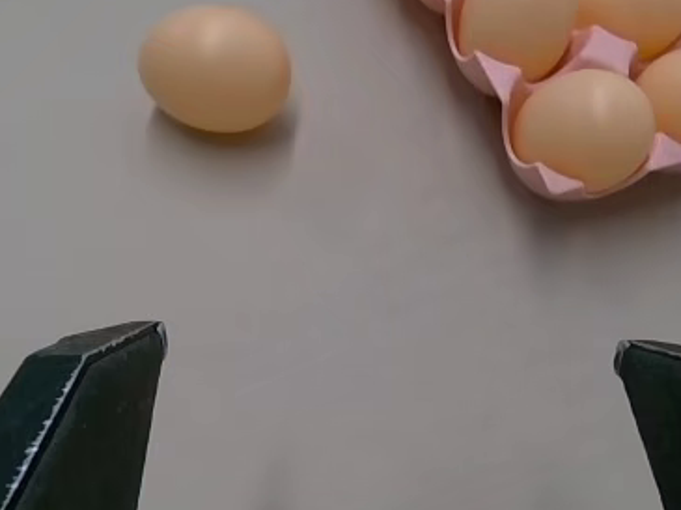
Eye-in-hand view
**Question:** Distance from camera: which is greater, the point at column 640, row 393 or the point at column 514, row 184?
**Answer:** The point at column 514, row 184.

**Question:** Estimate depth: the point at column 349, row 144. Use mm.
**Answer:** Roughly 257 millimeters.

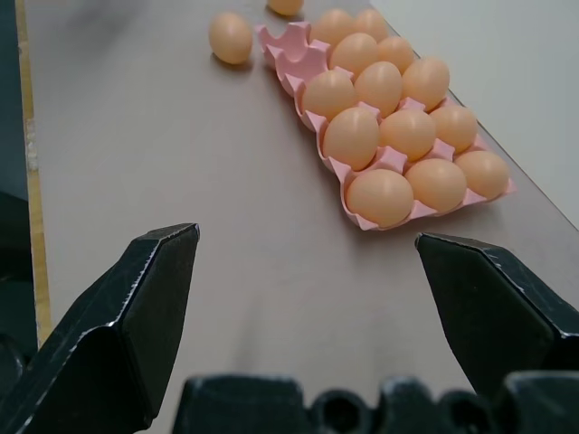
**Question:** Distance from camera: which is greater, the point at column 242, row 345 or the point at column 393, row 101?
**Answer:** The point at column 393, row 101.

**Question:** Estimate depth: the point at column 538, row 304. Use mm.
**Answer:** Roughly 61 millimeters.

